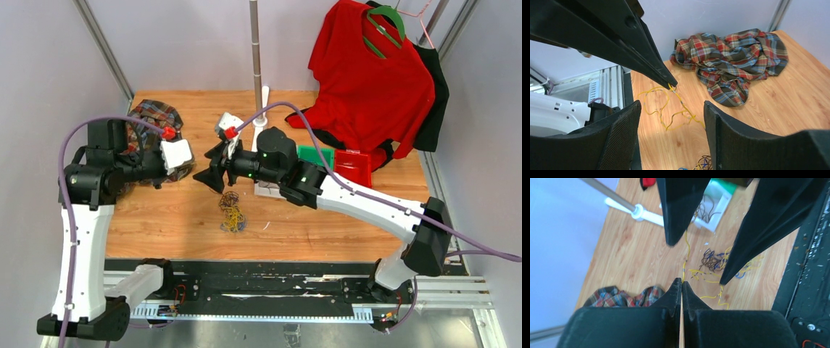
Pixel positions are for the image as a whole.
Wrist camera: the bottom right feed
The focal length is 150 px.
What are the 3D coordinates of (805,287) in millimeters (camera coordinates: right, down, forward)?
(304, 58, 373)

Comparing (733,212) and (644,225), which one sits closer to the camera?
(733,212)

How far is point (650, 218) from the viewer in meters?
0.551

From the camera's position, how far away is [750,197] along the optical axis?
0.451 m

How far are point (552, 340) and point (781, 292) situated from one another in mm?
807

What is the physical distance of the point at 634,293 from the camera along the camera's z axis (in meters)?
0.562

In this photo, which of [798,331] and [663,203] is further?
[798,331]

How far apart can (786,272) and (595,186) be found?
1.830 ft

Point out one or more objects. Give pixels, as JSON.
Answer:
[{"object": "yellow cable", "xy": [688, 250]}]

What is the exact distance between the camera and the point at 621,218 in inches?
24.92

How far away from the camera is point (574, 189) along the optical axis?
536mm

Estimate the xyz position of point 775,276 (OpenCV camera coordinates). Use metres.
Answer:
(0.246, 0.032, 0.400)

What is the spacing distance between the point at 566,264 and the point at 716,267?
56.8cm

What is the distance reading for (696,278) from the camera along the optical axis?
0.481 m

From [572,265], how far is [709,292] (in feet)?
1.803

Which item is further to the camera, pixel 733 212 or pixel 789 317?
pixel 733 212

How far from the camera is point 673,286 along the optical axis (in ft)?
0.400

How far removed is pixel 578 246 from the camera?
0.607m
